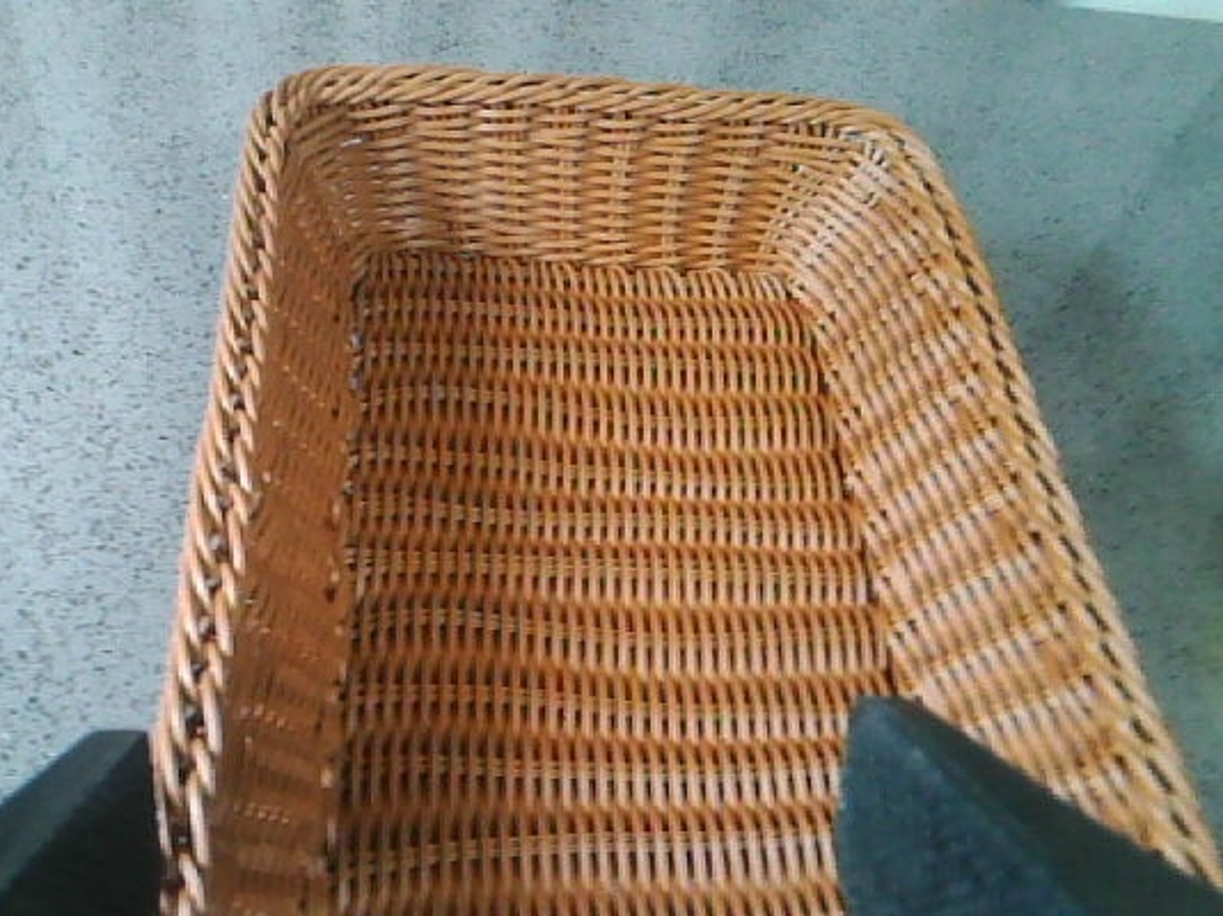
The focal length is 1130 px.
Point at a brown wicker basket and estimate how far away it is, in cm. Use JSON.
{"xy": [626, 447], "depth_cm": 38.0}
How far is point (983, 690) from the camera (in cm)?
32.0
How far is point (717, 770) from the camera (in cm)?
31.7
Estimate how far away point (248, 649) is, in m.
0.274
